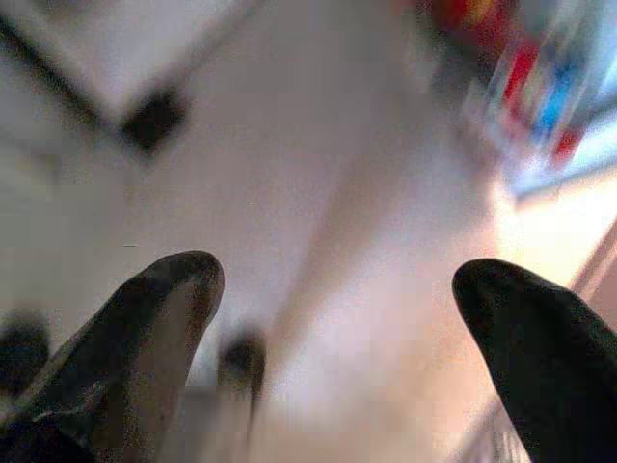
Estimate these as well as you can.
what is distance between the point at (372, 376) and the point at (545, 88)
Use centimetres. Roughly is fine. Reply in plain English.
The distance separating the point at (372, 376) and the point at (545, 88) is roughly 48 centimetres.
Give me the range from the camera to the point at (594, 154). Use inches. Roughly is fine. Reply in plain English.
The distance from the camera to the point at (594, 154) is 18 inches.
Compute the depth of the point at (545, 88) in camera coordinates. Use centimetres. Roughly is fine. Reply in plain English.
The distance from the camera to the point at (545, 88) is 38 centimetres.
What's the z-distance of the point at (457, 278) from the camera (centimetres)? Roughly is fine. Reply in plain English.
The estimated depth of the point at (457, 278) from the camera is 11 centimetres.
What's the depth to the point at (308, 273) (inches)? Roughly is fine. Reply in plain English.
The point at (308, 273) is at a depth of 26 inches.
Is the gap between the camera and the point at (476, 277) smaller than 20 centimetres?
Yep
